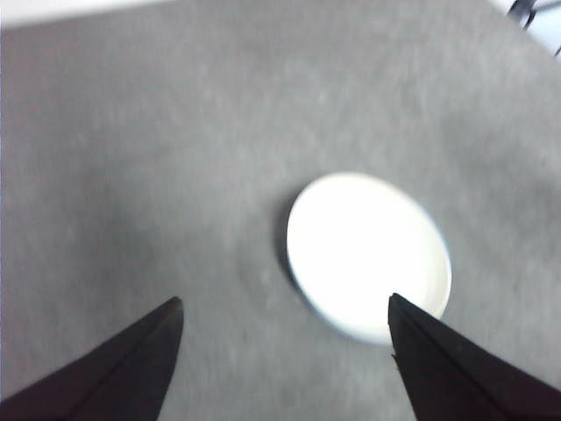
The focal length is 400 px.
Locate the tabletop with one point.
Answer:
(132,158)

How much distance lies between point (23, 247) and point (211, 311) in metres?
0.200

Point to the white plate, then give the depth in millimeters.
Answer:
(368,254), 488 millimeters

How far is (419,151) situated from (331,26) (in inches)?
11.16

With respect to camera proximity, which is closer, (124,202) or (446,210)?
(124,202)

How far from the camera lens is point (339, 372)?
41.5cm

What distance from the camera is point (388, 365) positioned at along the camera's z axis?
16.96 inches

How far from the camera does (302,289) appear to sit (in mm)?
430

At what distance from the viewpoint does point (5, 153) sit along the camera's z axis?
1.467ft

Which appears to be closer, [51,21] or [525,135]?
[51,21]

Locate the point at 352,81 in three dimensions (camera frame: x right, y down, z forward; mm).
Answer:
(106, -211, 647)

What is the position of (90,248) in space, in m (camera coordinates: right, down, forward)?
(-0.205, 0.039, 0.418)

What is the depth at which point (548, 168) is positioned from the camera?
0.649 meters

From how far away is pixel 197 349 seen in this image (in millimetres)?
392

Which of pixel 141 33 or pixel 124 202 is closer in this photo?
pixel 124 202

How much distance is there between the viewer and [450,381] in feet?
0.275

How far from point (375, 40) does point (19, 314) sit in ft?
2.188

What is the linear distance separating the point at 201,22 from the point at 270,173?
29.2 cm

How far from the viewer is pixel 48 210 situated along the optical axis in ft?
1.403
